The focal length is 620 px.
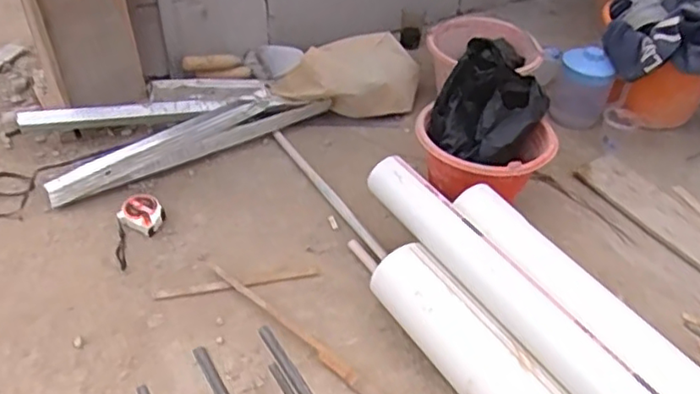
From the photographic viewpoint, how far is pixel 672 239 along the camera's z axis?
1230 mm

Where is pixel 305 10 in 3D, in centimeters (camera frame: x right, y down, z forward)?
(-11.7, -49.2, 162.4)

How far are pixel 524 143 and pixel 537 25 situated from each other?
0.978 metres

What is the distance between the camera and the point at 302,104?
1415mm

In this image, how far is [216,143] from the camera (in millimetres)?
1359

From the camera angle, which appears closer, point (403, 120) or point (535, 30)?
point (403, 120)

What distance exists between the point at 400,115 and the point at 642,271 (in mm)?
654

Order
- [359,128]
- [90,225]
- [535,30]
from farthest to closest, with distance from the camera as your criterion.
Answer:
[535,30], [359,128], [90,225]

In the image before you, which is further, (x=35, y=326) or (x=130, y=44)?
(x=130, y=44)

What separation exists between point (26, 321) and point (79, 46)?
0.665 meters

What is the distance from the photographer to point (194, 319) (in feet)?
3.344

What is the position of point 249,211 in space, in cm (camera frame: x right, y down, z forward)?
(-19.9, 2.9, 122.4)

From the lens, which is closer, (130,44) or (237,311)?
(237,311)

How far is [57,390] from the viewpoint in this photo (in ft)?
3.005

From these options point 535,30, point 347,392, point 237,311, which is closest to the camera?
point 347,392

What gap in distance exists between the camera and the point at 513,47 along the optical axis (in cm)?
151.7

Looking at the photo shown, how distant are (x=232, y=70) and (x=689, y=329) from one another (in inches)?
45.64

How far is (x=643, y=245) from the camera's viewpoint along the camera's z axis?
1217 millimetres

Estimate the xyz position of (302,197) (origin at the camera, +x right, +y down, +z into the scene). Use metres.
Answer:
(-0.098, 0.001, 1.261)

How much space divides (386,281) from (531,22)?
135.5 centimetres

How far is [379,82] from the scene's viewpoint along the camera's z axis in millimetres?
1401

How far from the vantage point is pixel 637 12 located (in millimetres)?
1488

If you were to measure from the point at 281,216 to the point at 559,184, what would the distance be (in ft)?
2.016
